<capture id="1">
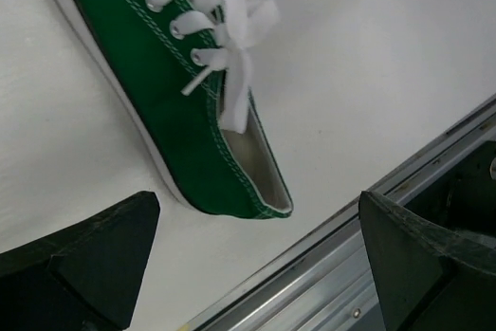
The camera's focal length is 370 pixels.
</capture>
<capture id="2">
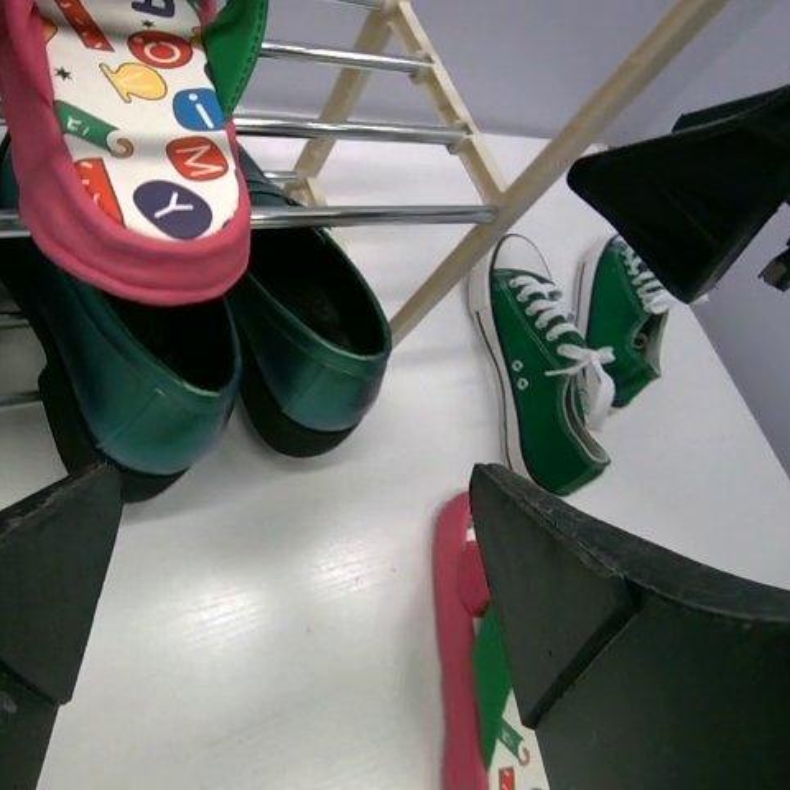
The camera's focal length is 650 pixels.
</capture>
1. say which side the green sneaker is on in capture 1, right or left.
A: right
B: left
B
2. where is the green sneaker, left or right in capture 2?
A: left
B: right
B
